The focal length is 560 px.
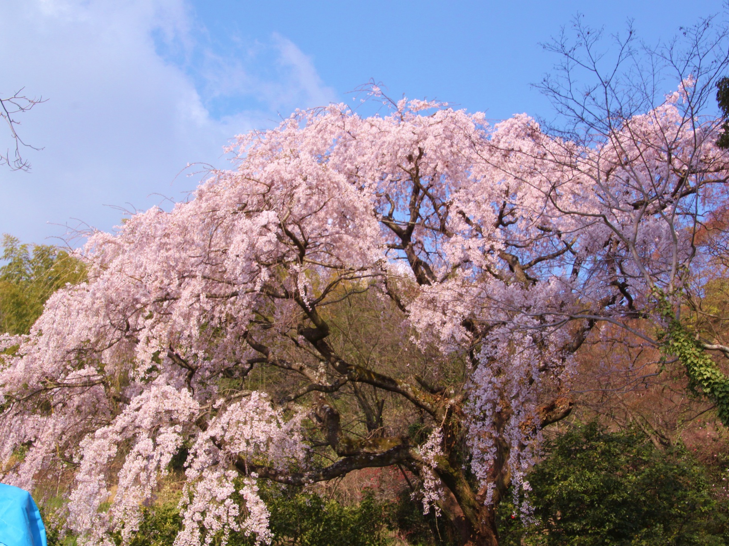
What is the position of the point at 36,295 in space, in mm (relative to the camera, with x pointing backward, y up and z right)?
(-16926, -673, -9887)

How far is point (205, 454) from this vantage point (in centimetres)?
560

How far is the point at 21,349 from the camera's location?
22.5 ft

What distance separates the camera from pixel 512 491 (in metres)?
7.06

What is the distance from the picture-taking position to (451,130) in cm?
808

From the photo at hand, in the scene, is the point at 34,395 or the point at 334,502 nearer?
the point at 34,395

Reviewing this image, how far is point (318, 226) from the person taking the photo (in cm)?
636

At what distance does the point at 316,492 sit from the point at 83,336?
12.8 feet

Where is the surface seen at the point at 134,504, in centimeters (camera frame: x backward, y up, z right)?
(-527, -218, -216)

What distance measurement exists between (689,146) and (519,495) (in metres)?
5.27

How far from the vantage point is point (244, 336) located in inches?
277

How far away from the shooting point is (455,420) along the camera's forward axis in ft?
23.3

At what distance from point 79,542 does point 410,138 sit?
613 cm

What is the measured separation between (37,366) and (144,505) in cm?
219

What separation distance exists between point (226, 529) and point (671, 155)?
6.30 meters

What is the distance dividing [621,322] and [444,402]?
2357 mm

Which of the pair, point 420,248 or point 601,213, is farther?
point 420,248

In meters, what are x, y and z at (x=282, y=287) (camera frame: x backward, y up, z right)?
(-6.30, -0.16, -0.93)

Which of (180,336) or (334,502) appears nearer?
(180,336)

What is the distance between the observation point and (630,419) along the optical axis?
1225 cm

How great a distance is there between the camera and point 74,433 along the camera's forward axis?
22.0 ft

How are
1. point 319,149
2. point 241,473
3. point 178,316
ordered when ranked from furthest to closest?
point 319,149 > point 241,473 > point 178,316

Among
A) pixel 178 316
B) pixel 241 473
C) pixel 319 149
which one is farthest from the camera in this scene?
pixel 319 149
